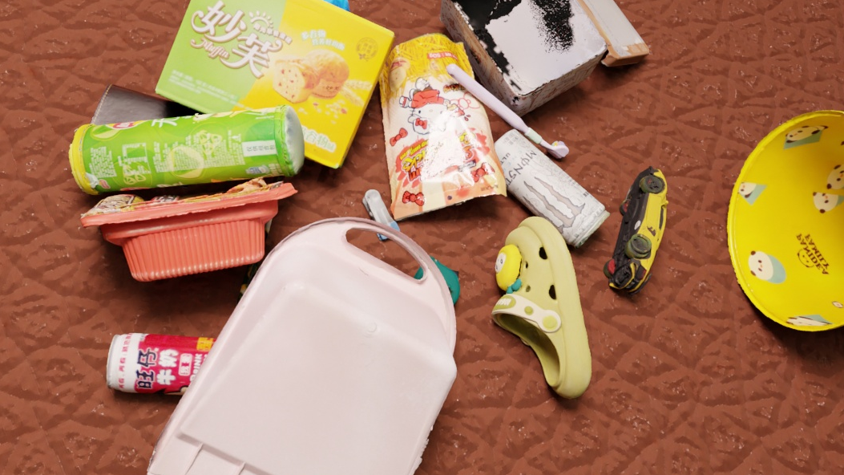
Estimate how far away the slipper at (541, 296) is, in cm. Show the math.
Edges: (531, 216), (566, 398)
Actual span across the view ≈ 18.9 cm
Span in the image = √((566 − 531)² + (398 − 216)²) = 185 px
Focal length ≈ 740 px
Distance from the camera = focal length × actual span / span in the image = 740 × 18.9 / 185 = 75.6 cm
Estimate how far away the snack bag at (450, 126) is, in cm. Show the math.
Edges: (411, 40), (450, 206)
Actual span across the view ≈ 19.4 cm
Span in the image = √((450 − 411)² + (206 − 40)²) = 171 px
Distance from the camera = focal length × actual span / span in the image = 740 × 19.4 / 171 = 84.0 cm
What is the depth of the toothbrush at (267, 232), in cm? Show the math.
Edges: (275, 182), (245, 290)
Actual span across the view ≈ 11.8 cm
Span in the image = √((275 − 245)² + (290 − 182)²) = 112 px
Distance from the camera = focal length × actual span / span in the image = 740 × 11.8 / 112 = 78.0 cm
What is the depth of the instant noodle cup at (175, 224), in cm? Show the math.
Edges: (81, 216), (297, 191)
Actual span across the view ≈ 20.6 cm
Span in the image = √((297 − 81)² + (216 − 191)²) = 217 px
Distance from the camera = focal length × actual span / span in the image = 740 × 20.6 / 217 = 70.2 cm
